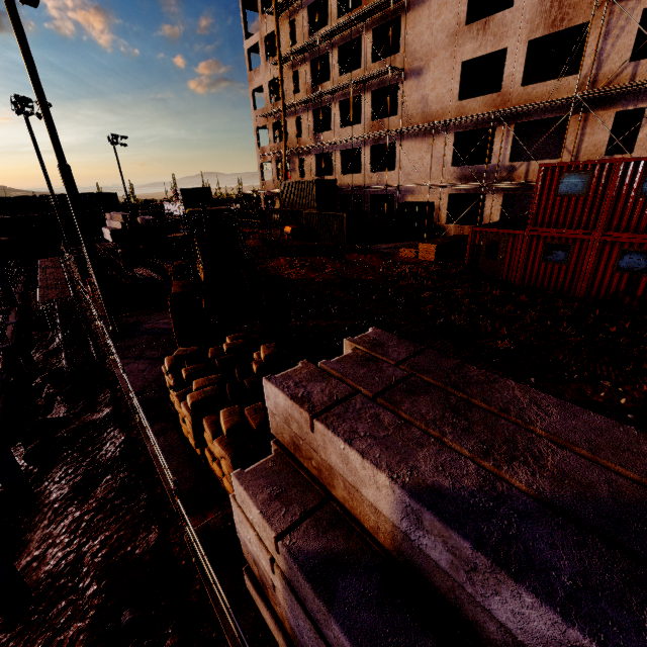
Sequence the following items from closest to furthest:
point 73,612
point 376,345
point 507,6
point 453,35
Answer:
1. point 376,345
2. point 73,612
3. point 453,35
4. point 507,6

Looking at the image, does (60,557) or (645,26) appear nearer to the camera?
(60,557)

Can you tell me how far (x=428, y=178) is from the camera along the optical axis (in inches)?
993

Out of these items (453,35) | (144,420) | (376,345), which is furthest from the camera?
(453,35)

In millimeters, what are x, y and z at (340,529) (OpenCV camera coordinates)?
(138, 1707, 2684)

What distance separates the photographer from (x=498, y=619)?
1.78 m

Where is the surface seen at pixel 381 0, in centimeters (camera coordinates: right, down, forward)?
(404, -2246, 2250)

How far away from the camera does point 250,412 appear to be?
18.1ft

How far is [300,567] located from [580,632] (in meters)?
1.71

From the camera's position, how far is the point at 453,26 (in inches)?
824

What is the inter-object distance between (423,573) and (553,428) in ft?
4.91

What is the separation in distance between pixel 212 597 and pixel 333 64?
36772 mm

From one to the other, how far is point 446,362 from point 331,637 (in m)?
2.55

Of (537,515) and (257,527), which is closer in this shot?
(537,515)

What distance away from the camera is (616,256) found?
11945 millimetres

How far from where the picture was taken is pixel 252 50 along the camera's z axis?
128ft

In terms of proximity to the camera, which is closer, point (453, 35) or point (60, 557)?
point (60, 557)

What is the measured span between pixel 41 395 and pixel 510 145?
3423 centimetres

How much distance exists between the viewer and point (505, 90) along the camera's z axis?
19.7 meters

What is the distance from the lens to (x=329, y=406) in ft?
9.64

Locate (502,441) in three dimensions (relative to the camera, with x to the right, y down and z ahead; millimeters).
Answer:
(1377, 904, 2482)

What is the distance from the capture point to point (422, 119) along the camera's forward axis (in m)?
24.3

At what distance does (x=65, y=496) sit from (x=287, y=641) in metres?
15.1
